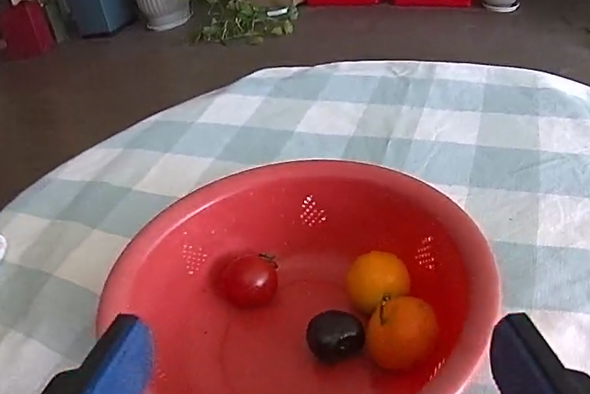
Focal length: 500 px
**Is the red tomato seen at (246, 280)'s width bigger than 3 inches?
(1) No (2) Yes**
1

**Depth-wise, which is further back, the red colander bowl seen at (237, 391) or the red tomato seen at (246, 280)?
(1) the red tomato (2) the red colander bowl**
1

